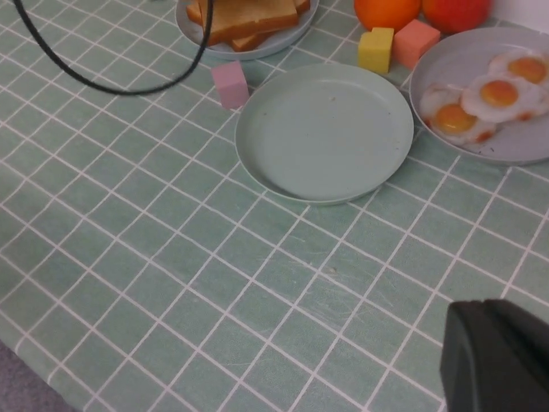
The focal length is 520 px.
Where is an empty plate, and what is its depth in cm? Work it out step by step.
Location: (323, 131)
Edges: (238, 117), (410, 147)
Size in the image = sqrt((410 - 238)^2 + (147 - 117)^2) = 175 px
Physical size: about 18.7 cm
Distance from the camera = focal length * physical size / size in the image = 520 * 18.7 / 175 = 55.6 cm
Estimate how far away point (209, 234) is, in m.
0.516
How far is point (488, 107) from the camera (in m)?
0.538
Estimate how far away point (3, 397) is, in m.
1.213
